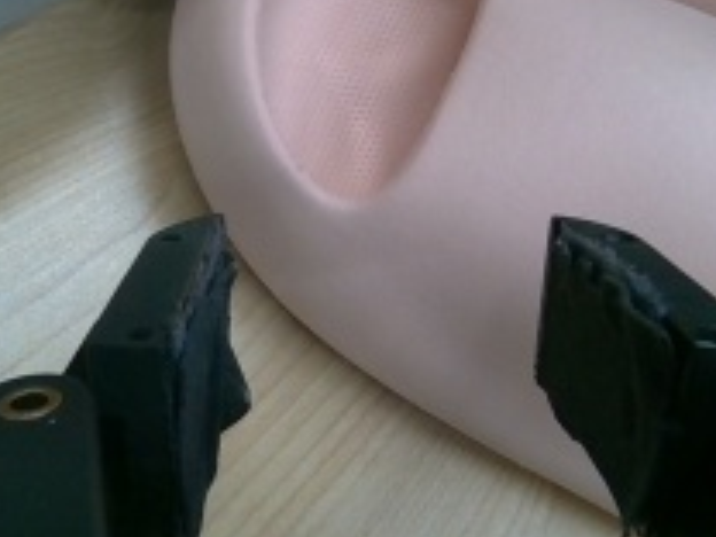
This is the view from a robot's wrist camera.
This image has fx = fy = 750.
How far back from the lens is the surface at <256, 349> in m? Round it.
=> 0.17 metres.
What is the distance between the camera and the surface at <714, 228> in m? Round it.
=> 0.14 metres.
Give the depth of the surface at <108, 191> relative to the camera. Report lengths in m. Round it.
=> 0.17 metres.
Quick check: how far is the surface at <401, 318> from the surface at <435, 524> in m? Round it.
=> 0.06 metres.
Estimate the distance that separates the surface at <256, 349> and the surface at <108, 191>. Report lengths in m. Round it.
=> 0.05 metres.
